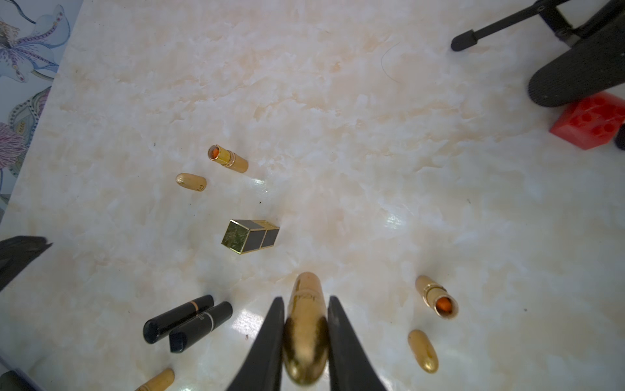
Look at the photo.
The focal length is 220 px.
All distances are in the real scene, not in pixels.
As the crow flies, the spot at pixel (225,73) to the spot at pixel (350,315) is 34.0 cm.
Seen from the camera, the spot at pixel (225,73) lies at a depth of 32.2 cm.
The camera sees the spot at pixel (434,224) at a depth of 22.3 cm.
Seen from the camera, the spot at pixel (501,110) lies at a depth of 22.3 cm.
